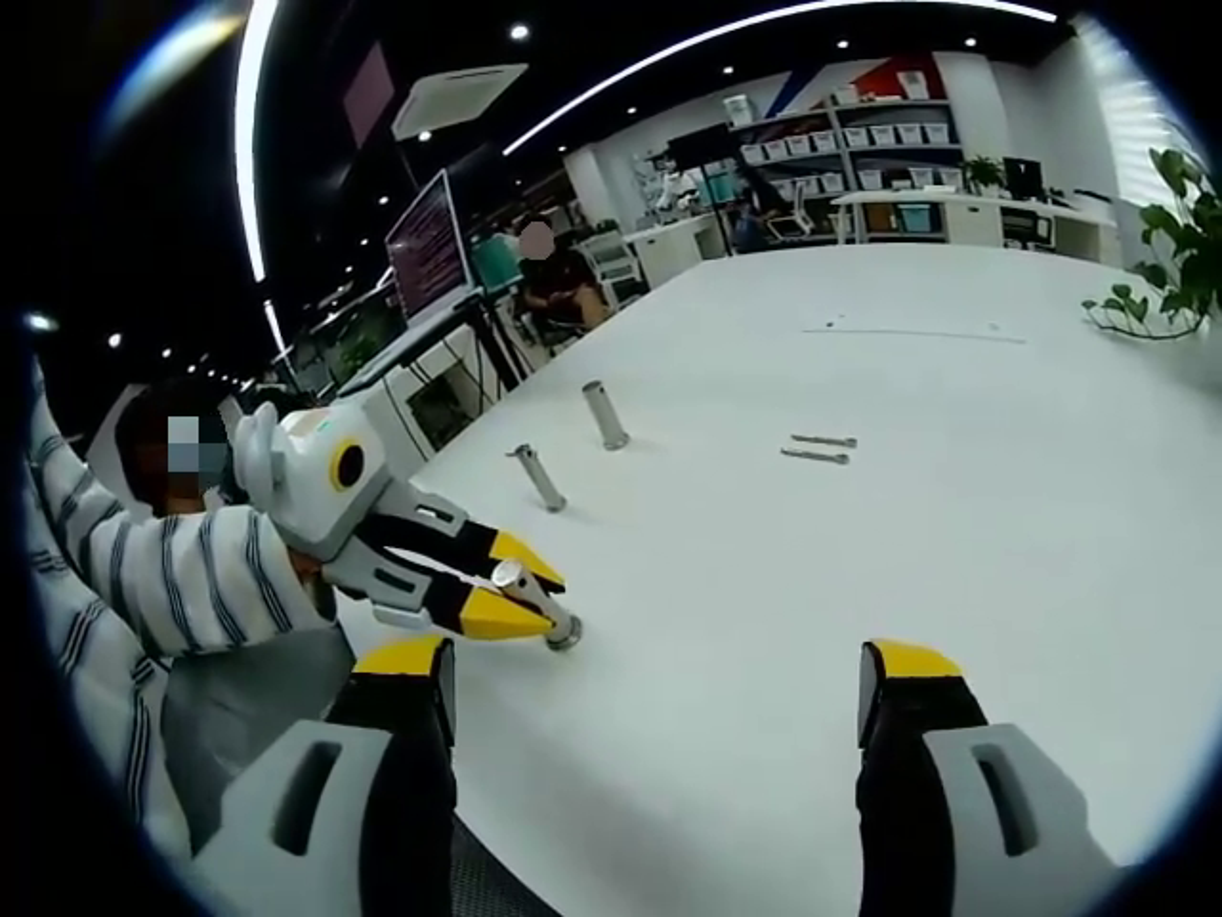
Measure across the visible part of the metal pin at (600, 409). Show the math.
True size ≈ 6.8 cm
Edges: (588, 385), (620, 448)
Apparent size = √((620 - 588)² + (448 - 385)²) = 71 px
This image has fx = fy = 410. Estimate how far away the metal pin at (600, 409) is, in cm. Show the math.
Distance from the camera = focal length · true size / apparent size = 410 · 6.8 / 71 = 39.3 cm
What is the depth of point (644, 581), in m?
0.247
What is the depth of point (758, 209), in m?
3.545
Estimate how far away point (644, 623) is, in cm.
22.1
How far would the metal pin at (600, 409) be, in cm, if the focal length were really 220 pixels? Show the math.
Distance from the camera = focal length · true size / apparent size = 220 · 6.8 / 71 = 21.1 cm
